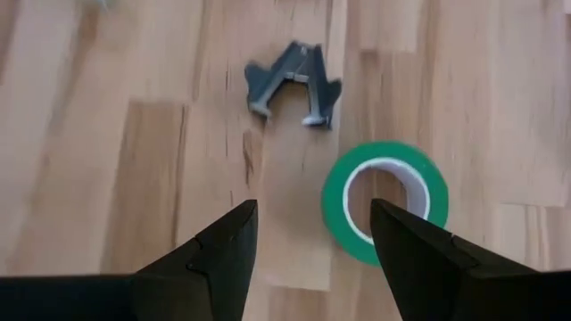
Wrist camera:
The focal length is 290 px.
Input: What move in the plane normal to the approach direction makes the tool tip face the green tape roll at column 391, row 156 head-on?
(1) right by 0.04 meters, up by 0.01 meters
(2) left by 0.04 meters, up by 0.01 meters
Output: (1)
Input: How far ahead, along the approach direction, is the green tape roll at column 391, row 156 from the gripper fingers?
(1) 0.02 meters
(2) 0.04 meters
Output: (2)
